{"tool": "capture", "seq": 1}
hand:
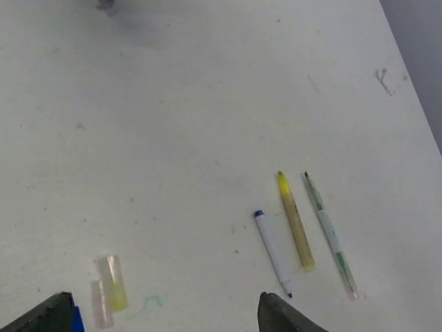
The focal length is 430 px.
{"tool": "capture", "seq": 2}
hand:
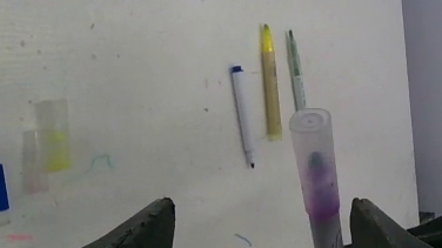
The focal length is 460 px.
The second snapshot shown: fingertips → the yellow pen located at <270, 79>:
27.4 cm
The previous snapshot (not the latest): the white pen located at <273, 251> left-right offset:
Right by 8.8 cm
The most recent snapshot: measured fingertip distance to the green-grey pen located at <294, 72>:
31.7 cm
